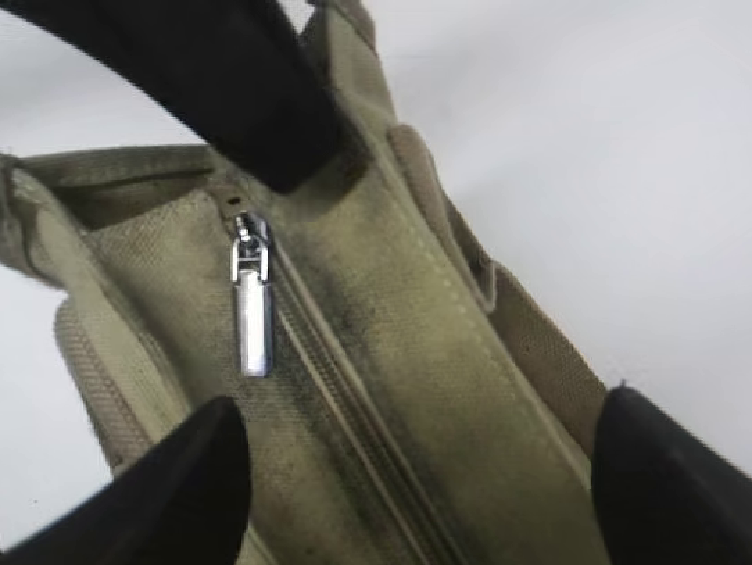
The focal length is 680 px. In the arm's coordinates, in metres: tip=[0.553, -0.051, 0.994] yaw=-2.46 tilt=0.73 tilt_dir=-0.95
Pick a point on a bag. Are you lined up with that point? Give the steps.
Bag: pixel (312, 285)
Where the gripper would land, going straight down: (410, 467)
Gap right in the image ≈ -0.023 m
Gap up in the image ≈ 0.040 m
Image right, in the arm's axes = (cos(yaw), sin(yaw)) = (cos(-2.46), sin(-2.46)) = (-0.777, -0.630)
Image up, in the arm's axes = (-sin(yaw), cos(yaw)) = (0.630, -0.777)
Move = gap right × image right + gap up × image up = -0.023 × (-0.777, -0.630) + 0.040 × (0.630, -0.777) = (0.043, -0.017) m
New position = tip + move = (0.553, -0.051) + (0.043, -0.017) = (0.596, -0.068) m
Distance to move = √(0.043² + (-0.017)²) = 0.046 m
Lined up (within 0.02 m)? 0.046 ≥ 0.02, so no
